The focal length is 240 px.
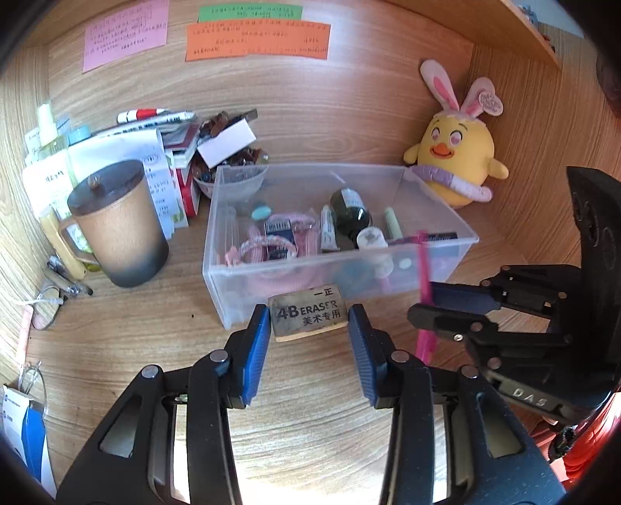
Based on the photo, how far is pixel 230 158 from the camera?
28.8 cm

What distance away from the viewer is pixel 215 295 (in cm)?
15.7

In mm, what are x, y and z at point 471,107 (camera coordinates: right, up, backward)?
(295, 263, -296)

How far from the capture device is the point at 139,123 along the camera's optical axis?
20.6 centimetres

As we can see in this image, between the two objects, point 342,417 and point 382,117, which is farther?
point 382,117

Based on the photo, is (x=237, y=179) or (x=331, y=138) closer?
(x=237, y=179)

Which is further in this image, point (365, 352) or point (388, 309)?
point (388, 309)

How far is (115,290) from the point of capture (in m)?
0.210

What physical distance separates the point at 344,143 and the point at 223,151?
22.5cm

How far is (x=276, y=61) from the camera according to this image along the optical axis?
0.275 m

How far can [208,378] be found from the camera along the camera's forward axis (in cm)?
6.4

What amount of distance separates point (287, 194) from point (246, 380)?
27.4 cm

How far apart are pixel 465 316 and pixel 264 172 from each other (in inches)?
10.29

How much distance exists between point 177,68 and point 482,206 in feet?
1.983

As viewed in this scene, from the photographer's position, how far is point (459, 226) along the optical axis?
8.70 inches

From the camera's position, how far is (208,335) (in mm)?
195

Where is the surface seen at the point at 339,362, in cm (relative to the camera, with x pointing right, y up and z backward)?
(2.7, -9.6, -19.0)
